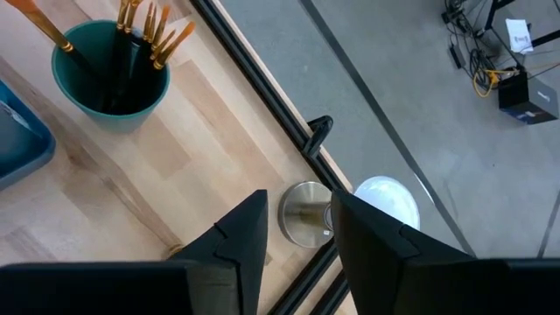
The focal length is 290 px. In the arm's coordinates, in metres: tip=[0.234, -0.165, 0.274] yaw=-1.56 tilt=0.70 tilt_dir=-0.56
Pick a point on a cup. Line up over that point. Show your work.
Cup: pixel (90, 36)
Going straight down, the gripper lands at: (192, 212)
Gap right in the picture ≈ -0.113 m
Gap up in the picture ≈ 0.143 m
Picture right, in the arm's axes = (cos(yaw), sin(yaw)) = (cos(-1.56), sin(-1.56)) = (0.011, -1.000)
Picture up, in the arm's axes = (-sin(yaw), cos(yaw)) = (1.000, 0.011)
Move = gap right × picture right + gap up × picture up = -0.113 × (0.011, -1.000) + 0.143 × (1.000, 0.011) = (0.142, 0.115) m
Goal = tip + move = (0.234, -0.165) + (0.142, 0.115) = (0.376, -0.050) m
Distance to move = √(0.142² + 0.115²) = 0.183 m
Lined up before moving (within 0.02 m)? 0.183 ≥ 0.02, so no
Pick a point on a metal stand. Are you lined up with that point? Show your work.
Metal stand: pixel (304, 208)
Going straight down, the gripper lands at: (192, 212)
Gap right in the picture ≈ 0.155 m
Gap up in the picture ≈ 0.007 m
Picture right, in the arm's axes = (cos(yaw), sin(yaw)) = (cos(-1.56), sin(-1.56)) = (0.011, -1.000)
Picture up, in the arm's axes = (-sin(yaw), cos(yaw)) = (1.000, 0.011)
Move = gap right × picture right + gap up × picture up = 0.155 × (0.011, -1.000) + 0.007 × (1.000, 0.011) = (0.009, -0.155) m
Goal = tip + move = (0.234, -0.165) + (0.009, -0.155) = (0.243, -0.320) m
Distance to move = √(0.009² + (-0.155)²) = 0.155 m
Lined up (within 0.02 m)? 0.155 ≥ 0.02, so no
